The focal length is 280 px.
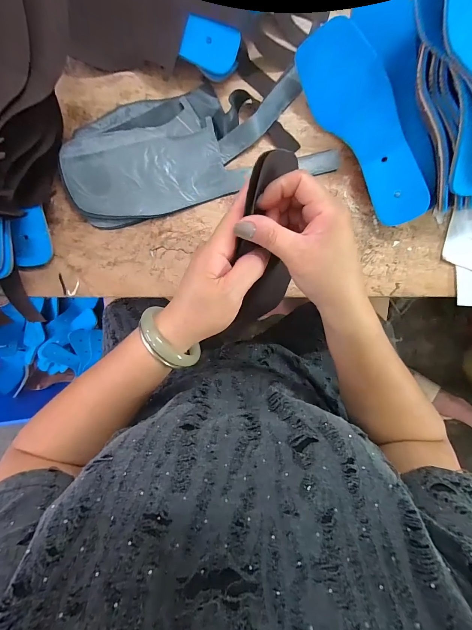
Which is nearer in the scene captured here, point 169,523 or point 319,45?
point 169,523

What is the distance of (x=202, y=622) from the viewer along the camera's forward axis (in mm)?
139

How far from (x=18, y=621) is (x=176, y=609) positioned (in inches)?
2.84

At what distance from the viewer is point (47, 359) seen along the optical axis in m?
0.85

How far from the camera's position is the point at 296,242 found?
0.22 m

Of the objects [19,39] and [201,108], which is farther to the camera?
[201,108]

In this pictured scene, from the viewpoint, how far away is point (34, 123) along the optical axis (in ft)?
0.95

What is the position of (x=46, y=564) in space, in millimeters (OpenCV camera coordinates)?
(-100, 131, 147)

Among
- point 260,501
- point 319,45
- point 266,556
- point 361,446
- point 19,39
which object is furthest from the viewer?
point 319,45

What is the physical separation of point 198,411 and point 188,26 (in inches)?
16.91

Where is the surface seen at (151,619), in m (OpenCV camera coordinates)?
(-0.042, 0.150, 0.138)

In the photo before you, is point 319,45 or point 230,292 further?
point 319,45

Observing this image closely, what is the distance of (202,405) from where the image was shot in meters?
0.28

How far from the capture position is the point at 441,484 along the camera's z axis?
0.24 metres

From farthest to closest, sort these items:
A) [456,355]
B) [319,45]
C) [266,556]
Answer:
[456,355], [319,45], [266,556]

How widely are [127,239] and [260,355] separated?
26.4cm

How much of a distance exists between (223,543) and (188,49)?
48.6 cm

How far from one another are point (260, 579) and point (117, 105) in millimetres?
494

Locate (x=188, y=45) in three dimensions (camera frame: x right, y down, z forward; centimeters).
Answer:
(-5.7, -31.9, 33.2)

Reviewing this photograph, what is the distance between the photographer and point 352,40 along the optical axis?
31.1 cm

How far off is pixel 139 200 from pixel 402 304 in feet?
3.39

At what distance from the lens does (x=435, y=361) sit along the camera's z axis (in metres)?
1.08

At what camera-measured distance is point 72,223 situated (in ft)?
1.17
